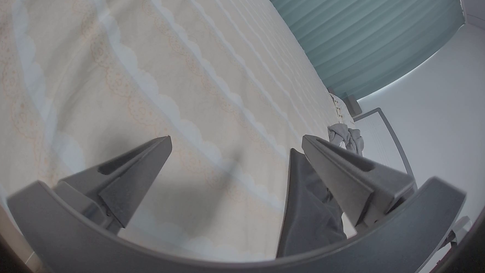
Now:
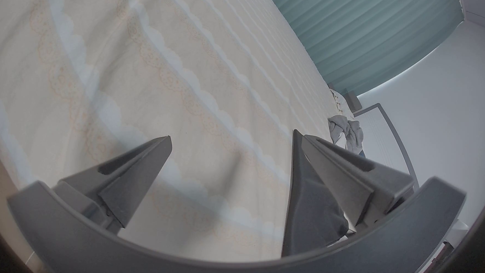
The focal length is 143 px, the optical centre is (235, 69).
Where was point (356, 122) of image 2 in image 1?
[357, 130]
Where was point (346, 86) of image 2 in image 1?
[346, 90]
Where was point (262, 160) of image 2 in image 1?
[253, 192]
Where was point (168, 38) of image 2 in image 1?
[142, 57]
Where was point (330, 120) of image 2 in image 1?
[330, 128]
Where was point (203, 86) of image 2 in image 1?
[184, 114]
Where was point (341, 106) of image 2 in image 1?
[341, 111]
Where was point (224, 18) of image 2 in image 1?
[215, 26]
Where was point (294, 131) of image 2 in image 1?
[292, 150]
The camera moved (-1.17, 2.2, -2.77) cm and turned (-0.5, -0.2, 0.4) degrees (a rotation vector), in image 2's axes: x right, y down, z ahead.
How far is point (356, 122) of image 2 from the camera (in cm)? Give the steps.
Match in image 1: (357, 130)
Lens distortion: too large to triangulate
Depth ≈ 53.2 cm
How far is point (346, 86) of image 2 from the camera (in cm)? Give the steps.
Match in image 1: (346, 90)
Lens distortion: too large to triangulate
Depth ≈ 155.2 cm
